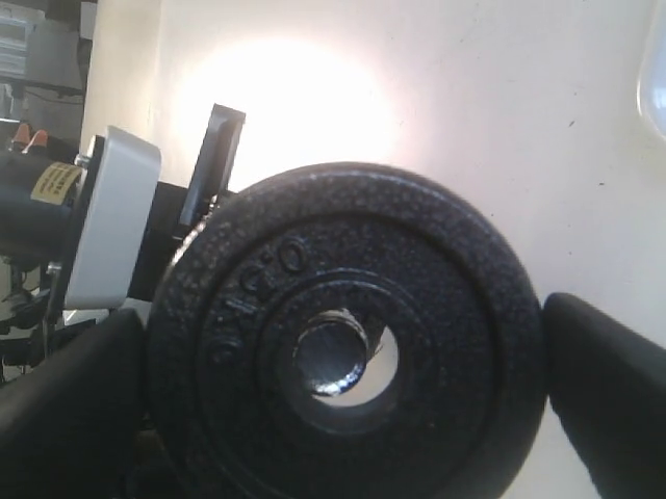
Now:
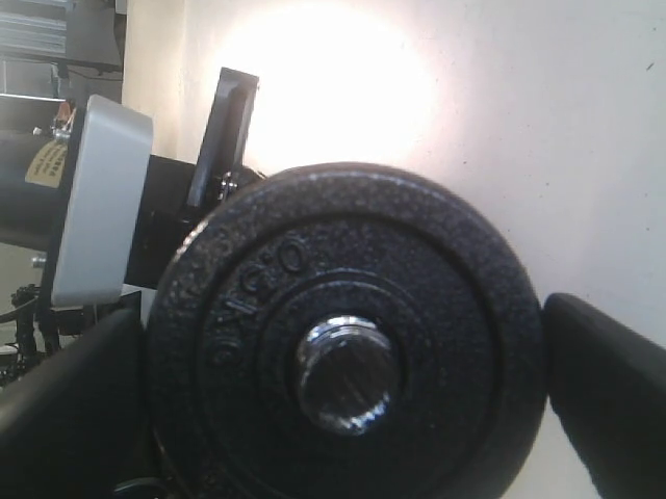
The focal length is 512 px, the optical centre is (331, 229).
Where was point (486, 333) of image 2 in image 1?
moved
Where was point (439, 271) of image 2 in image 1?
moved
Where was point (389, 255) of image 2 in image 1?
moved
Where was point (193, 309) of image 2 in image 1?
moved
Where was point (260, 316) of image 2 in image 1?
moved
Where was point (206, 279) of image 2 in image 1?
moved
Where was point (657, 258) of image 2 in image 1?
[577, 275]
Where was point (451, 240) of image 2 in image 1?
moved
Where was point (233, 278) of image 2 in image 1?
moved
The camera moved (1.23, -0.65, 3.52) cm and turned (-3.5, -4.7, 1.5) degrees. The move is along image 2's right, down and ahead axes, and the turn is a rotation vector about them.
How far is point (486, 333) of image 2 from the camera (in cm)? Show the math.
Match in image 1: it moved, so can't triangulate
Estimated depth ≈ 9.7 cm
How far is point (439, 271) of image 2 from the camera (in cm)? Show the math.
Match in image 1: it moved, so can't triangulate
Estimated depth ≈ 9.6 cm
